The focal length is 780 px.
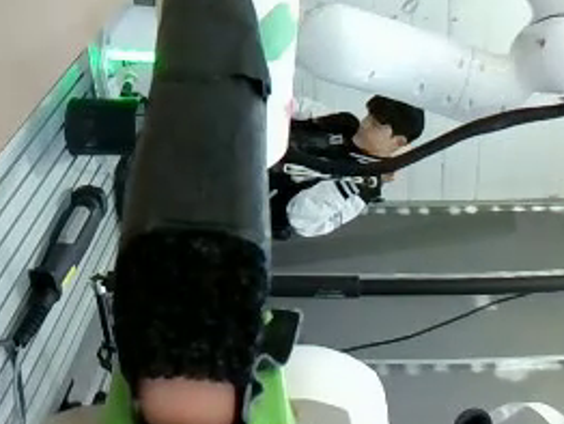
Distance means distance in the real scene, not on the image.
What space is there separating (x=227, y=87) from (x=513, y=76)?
1010mm

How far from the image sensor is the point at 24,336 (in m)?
0.838

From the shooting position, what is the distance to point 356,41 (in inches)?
40.78

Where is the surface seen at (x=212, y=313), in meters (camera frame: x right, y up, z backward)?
(-0.008, -0.013, -0.097)

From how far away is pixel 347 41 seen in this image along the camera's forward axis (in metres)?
1.036

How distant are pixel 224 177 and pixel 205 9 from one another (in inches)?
1.75

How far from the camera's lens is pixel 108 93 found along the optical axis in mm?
1072

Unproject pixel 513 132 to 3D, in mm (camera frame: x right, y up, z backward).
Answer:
(1398, 442, -4552)

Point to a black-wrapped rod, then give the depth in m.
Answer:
(212, 119), 0.107 m

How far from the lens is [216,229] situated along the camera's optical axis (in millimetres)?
92

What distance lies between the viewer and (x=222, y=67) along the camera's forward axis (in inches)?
4.61

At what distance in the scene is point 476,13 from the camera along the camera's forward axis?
4.036 meters

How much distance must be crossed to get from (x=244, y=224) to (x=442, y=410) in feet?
12.233

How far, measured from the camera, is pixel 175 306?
96mm
